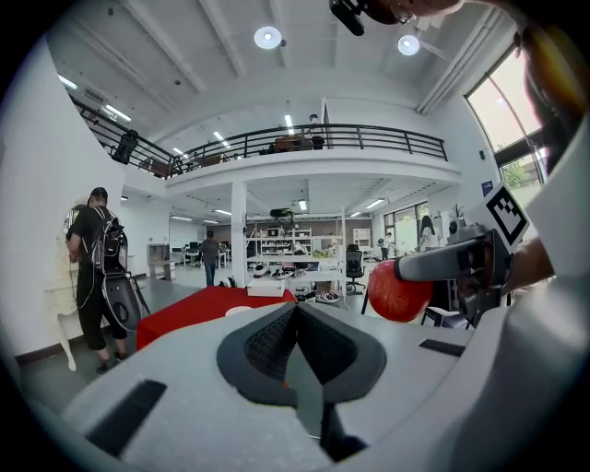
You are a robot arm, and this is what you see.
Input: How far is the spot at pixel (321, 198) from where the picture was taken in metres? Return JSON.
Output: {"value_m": 4.87}
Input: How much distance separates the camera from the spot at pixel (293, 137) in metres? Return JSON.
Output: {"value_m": 2.79}
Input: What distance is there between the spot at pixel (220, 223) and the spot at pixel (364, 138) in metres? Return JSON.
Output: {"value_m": 6.93}
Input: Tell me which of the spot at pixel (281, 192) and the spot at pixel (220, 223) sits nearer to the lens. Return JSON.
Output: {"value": "spot at pixel (281, 192)"}
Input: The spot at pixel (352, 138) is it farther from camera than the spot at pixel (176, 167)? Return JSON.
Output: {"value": false}
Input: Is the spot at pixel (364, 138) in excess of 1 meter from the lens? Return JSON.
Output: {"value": true}
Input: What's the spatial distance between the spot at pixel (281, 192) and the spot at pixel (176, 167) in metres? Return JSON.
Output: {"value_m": 3.42}
